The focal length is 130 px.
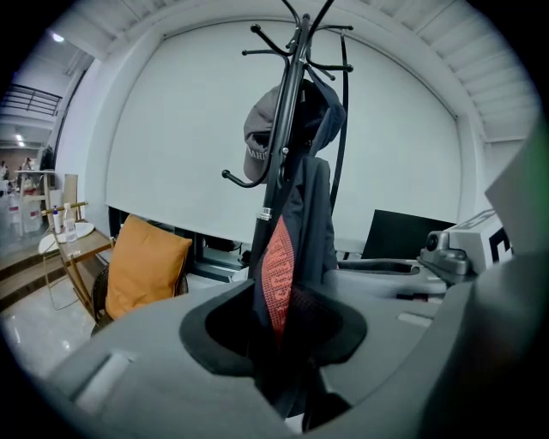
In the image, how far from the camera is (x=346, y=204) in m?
0.628

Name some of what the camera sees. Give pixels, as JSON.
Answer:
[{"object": "dark garment", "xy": [302, 219]}]

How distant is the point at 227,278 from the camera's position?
2.606 ft

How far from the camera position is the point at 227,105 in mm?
540

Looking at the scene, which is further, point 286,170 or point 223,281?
point 223,281

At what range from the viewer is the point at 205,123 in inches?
21.81

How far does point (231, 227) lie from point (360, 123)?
926 millimetres

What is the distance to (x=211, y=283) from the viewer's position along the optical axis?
76.2cm

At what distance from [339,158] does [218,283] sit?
1049 millimetres

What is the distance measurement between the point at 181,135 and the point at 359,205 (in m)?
1.064

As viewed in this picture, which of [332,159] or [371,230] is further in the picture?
[332,159]

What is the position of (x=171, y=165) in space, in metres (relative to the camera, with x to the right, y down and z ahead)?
(-0.575, -0.294, 0.585)

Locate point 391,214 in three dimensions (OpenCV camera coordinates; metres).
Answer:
(0.432, -0.013, 0.382)

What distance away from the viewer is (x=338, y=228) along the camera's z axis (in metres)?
0.648

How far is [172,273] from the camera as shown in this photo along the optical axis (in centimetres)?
39.6

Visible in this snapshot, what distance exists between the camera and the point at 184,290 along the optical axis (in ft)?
1.345

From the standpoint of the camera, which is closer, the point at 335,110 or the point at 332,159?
the point at 335,110

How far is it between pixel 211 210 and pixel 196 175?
0.205 m
